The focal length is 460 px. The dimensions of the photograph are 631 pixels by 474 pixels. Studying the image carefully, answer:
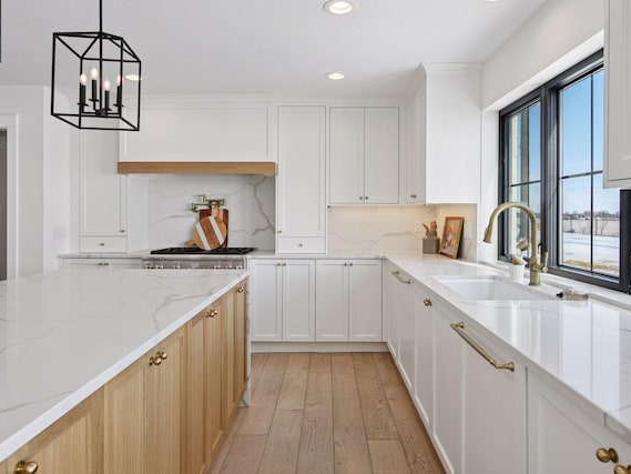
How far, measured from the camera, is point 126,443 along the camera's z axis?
120 cm

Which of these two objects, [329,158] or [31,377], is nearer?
[31,377]

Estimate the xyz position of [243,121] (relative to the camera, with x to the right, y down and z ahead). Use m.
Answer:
(-0.65, -1.04, 4.12)

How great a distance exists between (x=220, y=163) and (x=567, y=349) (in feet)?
11.3

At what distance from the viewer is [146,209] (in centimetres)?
463

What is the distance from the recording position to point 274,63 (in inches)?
131

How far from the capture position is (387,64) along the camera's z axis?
131 inches

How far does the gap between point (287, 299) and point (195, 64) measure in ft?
6.64

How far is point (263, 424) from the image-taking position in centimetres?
265

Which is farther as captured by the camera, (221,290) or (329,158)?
(329,158)

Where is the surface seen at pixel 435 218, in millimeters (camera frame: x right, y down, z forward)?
(1186, -186, 4481)

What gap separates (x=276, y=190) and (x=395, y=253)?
124 centimetres

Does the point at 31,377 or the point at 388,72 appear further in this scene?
the point at 388,72

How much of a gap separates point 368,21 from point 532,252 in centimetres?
158

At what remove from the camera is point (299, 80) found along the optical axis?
3705mm

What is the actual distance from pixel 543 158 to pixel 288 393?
221cm

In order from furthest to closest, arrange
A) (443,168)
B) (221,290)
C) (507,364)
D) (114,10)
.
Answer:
(443,168) → (114,10) → (221,290) → (507,364)

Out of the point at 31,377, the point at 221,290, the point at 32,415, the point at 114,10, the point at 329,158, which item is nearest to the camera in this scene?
the point at 32,415

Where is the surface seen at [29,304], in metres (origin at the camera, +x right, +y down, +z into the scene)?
(-1.06, 0.25, 1.72)

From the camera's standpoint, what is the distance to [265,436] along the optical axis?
251cm

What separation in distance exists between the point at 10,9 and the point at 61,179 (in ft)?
6.25

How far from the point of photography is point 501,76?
297 cm

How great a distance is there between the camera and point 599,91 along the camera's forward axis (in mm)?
2133
